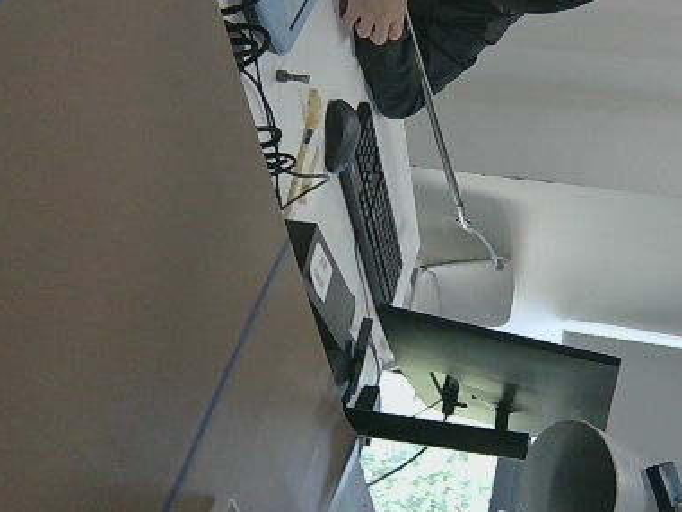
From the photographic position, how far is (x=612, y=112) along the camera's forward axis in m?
2.465

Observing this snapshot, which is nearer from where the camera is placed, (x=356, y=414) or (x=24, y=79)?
(x=24, y=79)

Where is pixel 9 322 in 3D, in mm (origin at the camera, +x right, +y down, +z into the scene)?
(-184, 37, 483)

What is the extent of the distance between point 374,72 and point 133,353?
828 millimetres

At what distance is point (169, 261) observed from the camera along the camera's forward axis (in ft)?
2.100

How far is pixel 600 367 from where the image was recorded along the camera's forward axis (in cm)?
101.7

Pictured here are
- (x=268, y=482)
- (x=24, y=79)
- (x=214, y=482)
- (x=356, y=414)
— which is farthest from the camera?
(x=356, y=414)

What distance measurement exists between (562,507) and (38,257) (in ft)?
1.216

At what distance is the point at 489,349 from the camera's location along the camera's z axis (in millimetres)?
1081

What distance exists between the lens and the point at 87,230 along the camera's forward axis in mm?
539

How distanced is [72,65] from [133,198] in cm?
10.9

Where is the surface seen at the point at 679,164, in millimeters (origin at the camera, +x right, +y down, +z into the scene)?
(972, -264, 2328)

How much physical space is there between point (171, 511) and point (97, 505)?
112mm

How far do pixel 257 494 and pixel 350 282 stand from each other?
593 mm

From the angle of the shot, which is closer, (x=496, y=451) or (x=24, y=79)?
(x=24, y=79)

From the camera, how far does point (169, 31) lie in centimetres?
59.7

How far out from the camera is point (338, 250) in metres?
1.338

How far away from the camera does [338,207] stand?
1.317 metres

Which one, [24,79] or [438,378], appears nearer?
[24,79]

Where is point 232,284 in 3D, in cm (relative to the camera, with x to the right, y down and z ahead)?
(-9.5, 2.5, 75.0)

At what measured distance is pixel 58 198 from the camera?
0.509 m

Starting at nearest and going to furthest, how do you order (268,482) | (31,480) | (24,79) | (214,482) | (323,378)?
(24,79)
(31,480)
(214,482)
(268,482)
(323,378)

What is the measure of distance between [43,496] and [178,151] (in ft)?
0.831
